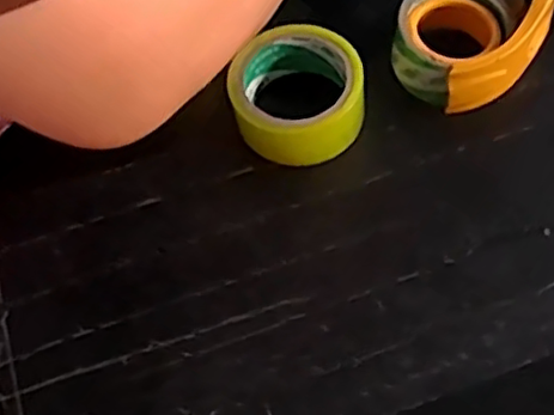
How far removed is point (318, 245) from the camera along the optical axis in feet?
1.73

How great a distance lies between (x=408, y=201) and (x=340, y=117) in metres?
0.08

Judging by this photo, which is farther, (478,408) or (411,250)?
(411,250)

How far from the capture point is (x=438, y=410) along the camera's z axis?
464 mm

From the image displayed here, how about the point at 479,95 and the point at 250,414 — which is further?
the point at 479,95

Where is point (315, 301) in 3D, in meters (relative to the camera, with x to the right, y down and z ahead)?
(0.026, 0.064, 0.510)

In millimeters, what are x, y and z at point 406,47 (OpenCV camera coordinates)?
(95, -118, 543)

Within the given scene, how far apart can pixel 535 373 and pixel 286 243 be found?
0.19m

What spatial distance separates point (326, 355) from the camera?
0.49 m

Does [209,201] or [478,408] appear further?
[209,201]

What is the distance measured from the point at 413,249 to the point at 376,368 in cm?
8.7

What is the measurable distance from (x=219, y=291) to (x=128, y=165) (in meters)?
0.12

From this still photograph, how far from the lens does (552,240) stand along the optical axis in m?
0.51

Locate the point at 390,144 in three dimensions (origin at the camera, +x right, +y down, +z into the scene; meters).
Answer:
(0.085, -0.047, 0.557)

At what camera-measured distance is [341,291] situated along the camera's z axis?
510mm

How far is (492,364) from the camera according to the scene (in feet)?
1.55

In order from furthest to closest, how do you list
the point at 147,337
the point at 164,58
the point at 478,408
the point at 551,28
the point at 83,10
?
the point at 551,28, the point at 147,337, the point at 478,408, the point at 164,58, the point at 83,10

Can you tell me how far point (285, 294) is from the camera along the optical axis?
0.52 meters

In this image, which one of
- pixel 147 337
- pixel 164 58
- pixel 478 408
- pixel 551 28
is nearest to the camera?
pixel 164 58

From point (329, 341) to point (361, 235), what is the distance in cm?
7.9

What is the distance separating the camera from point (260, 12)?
0.42 m

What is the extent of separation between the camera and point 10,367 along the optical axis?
516 mm

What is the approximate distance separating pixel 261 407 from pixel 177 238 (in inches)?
5.27
